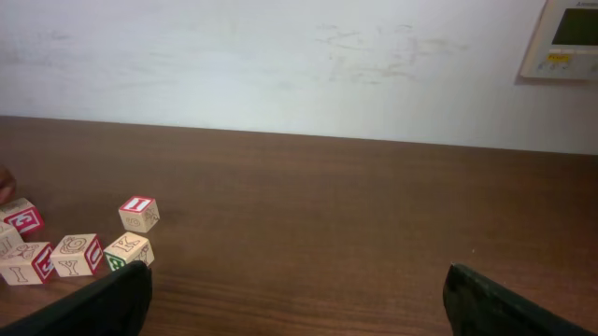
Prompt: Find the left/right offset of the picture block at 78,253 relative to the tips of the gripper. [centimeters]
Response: left: 20.9 centimeters

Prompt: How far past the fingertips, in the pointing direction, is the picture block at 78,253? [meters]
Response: roughly 0.153 meters

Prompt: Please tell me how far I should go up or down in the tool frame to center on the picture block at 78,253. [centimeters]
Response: down: 12.3 centimeters

